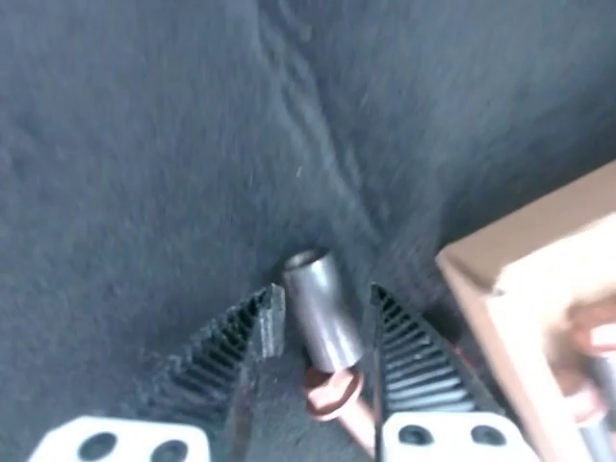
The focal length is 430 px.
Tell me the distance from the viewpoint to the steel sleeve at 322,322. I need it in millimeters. 131 mm.
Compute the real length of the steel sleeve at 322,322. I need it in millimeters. 39 mm.
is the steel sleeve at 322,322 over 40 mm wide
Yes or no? No.
